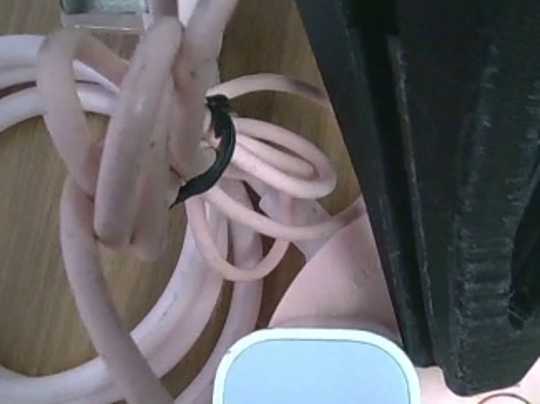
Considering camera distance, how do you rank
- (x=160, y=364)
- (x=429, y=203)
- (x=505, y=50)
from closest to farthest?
(x=505, y=50) < (x=429, y=203) < (x=160, y=364)

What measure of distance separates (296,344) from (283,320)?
0.04 m

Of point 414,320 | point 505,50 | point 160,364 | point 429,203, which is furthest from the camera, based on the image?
point 160,364

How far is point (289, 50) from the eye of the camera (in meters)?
0.17

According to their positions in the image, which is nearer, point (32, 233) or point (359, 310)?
point (359, 310)

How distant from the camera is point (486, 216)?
83 millimetres

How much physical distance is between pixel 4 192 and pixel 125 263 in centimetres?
3.9

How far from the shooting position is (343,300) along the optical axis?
5.03 inches

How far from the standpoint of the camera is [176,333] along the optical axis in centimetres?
15.0

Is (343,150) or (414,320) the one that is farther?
(343,150)

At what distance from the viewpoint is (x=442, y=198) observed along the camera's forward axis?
0.273 feet

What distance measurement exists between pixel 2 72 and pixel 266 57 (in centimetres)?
6.9

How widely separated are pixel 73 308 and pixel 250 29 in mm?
84

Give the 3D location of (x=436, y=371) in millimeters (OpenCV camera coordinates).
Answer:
(31, 32, 119)

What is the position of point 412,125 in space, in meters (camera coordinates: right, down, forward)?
(0.018, -0.010, 0.083)

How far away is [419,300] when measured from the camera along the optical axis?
10.8 cm

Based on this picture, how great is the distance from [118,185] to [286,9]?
0.11m

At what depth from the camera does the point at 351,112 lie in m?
0.10

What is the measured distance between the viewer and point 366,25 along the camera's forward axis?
93mm

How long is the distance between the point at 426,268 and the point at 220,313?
76mm

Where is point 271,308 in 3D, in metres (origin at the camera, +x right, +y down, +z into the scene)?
(0.001, 0.026, 0.159)

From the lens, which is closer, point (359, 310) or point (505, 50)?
point (505, 50)

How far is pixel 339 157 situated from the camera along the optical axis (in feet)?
0.53
